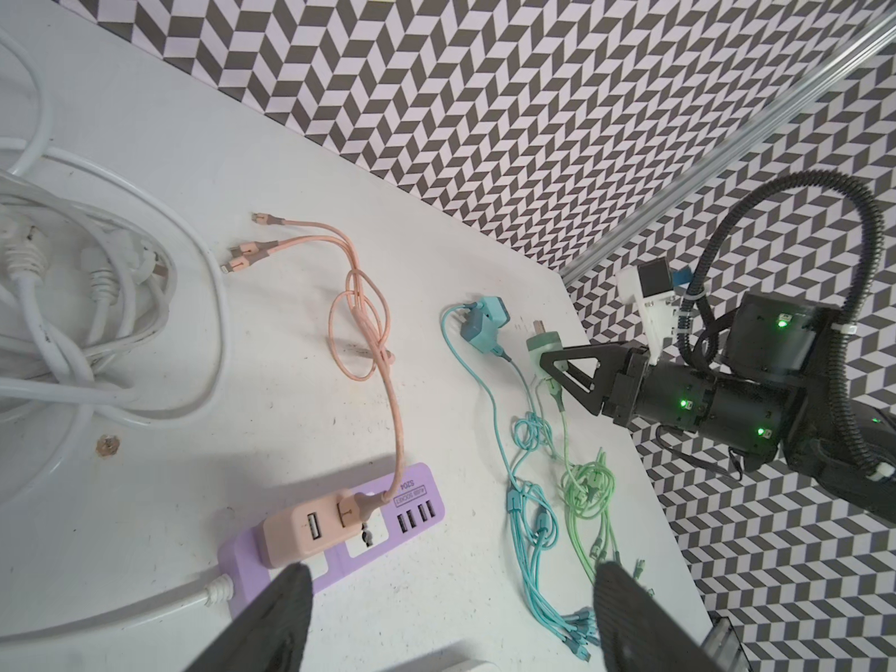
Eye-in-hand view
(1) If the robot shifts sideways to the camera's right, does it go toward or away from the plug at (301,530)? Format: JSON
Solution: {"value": "away from"}
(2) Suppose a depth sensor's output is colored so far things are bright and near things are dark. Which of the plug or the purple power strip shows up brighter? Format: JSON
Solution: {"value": "the purple power strip"}
